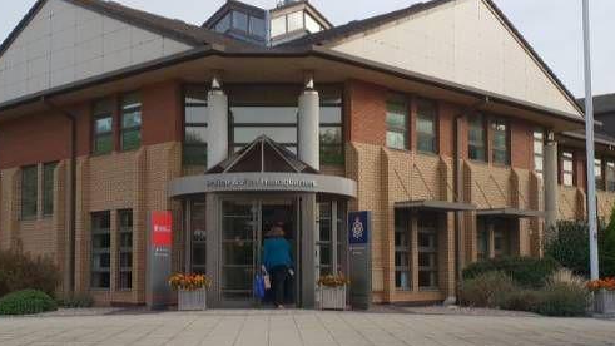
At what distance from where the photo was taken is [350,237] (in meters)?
22.0

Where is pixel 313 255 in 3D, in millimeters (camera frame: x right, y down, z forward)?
(137, 1801, 20749)

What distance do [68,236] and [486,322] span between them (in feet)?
44.0

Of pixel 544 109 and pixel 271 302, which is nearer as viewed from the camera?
pixel 271 302

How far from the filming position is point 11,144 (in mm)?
29237

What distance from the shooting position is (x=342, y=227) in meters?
22.9

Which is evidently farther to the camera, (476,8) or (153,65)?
(476,8)

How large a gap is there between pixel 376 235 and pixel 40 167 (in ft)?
34.5

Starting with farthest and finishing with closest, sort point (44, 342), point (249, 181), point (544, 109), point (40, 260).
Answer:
point (544, 109) → point (40, 260) → point (249, 181) → point (44, 342)

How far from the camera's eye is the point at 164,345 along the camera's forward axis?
40.6 feet

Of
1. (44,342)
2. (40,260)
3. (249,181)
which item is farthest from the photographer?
(40,260)

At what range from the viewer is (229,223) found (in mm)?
21177

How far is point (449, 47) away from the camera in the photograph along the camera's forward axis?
2628 centimetres

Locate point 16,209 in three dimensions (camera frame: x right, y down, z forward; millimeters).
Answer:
(-8849, 1126, 28515)

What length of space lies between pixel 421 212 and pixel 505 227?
4796 mm

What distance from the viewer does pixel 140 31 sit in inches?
934

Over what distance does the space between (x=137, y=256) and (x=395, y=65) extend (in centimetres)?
814

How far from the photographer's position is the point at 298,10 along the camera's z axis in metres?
31.5

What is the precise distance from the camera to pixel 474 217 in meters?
27.0

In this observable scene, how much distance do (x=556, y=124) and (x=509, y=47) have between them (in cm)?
368

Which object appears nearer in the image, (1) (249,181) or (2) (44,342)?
(2) (44,342)

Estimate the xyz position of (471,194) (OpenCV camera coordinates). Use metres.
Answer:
(4.64, 0.62, 26.85)

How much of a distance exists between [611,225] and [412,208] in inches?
344
